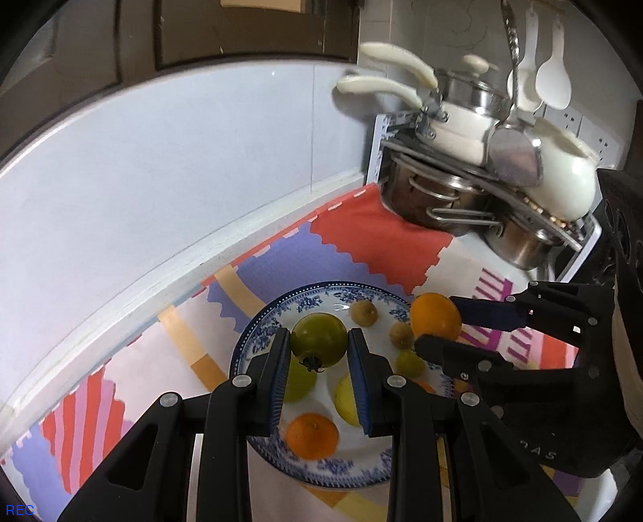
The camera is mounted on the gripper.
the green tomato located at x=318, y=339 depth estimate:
4.3 inches
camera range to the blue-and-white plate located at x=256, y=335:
9.4 inches
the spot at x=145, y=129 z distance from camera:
5.8 inches
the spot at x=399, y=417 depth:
2.5 inches
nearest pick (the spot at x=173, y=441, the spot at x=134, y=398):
the spot at x=173, y=441
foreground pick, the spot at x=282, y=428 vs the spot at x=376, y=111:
the spot at x=282, y=428
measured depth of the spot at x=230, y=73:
6.7 inches
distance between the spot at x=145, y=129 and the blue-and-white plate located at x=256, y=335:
8.9 inches
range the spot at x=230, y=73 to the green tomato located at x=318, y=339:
9.8 inches
